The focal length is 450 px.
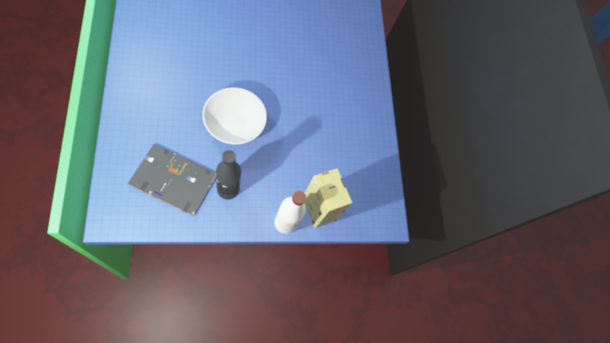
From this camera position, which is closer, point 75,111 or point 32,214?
point 75,111

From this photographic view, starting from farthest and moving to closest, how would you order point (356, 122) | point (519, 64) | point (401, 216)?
point (356, 122)
point (401, 216)
point (519, 64)

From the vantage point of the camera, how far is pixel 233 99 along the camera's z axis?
4.151ft

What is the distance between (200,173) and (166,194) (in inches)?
4.03

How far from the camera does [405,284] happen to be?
183.2 centimetres

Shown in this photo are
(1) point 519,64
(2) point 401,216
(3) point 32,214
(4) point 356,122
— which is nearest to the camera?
(1) point 519,64

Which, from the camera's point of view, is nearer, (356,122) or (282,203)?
(282,203)

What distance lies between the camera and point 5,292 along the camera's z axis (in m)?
1.576

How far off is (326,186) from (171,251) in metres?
0.914

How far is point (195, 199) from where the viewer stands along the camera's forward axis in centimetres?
115.7

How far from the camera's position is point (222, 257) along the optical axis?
1.746 meters

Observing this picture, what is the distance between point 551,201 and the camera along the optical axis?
0.930 metres

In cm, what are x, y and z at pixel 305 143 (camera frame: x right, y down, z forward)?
(0.1, -7.9, 128.0)

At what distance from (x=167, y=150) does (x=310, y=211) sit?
1.360 ft

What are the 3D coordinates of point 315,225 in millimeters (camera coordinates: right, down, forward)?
(28, 144, 1182)

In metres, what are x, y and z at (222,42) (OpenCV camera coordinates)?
(-0.251, -0.392, 1.353)

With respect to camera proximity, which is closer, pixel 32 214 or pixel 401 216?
pixel 401 216

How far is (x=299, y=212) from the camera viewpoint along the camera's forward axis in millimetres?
1031

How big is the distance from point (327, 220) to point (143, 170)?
49.7 centimetres

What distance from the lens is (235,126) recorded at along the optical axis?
1.258 m

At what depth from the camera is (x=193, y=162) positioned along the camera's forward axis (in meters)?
1.192

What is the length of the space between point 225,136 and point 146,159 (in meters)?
0.217

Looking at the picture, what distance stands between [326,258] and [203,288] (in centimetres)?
49.5
